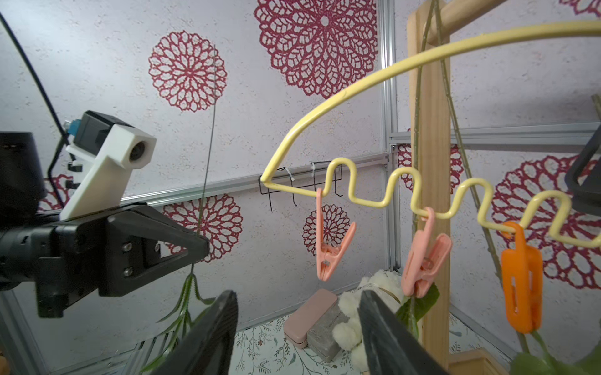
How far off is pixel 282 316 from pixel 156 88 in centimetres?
64.4

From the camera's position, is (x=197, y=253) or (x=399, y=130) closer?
(x=197, y=253)

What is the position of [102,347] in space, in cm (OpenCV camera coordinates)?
(-51.3, 40.2, 55.0)

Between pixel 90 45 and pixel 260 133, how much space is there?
1.293 feet

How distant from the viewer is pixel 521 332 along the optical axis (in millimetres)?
157

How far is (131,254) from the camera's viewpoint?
6.82 inches

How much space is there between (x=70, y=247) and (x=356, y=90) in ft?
0.709

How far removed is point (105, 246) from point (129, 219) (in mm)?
23

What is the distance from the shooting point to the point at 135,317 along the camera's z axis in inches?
22.17

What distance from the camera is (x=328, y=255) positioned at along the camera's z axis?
7.17 inches

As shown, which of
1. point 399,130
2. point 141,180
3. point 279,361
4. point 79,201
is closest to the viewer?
point 79,201

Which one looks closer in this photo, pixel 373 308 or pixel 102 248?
pixel 373 308

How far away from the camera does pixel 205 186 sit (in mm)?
536

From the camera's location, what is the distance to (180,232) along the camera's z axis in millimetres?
187

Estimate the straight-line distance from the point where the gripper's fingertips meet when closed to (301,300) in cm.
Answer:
68.1

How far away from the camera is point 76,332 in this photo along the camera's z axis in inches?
20.76

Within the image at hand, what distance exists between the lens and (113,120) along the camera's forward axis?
171 mm

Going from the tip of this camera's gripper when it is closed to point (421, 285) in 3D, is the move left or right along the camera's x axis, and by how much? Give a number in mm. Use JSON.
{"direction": "right", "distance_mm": 104}

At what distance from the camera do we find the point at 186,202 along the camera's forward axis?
21.83 inches

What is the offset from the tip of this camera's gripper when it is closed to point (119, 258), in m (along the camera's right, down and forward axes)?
(-0.142, 0.005, 0.070)

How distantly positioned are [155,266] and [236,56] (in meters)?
0.506

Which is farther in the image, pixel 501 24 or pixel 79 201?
pixel 501 24

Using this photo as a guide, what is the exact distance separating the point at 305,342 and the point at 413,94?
0.531 metres

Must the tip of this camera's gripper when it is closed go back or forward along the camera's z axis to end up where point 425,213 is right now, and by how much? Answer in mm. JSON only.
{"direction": "forward", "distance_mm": 64}

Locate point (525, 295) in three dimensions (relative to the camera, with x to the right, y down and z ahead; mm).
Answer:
(166, 76, 153)

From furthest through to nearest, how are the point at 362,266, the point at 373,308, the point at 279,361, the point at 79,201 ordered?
the point at 362,266 > the point at 279,361 > the point at 79,201 > the point at 373,308

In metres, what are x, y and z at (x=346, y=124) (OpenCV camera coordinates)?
(0.148, -0.171, 0.647)
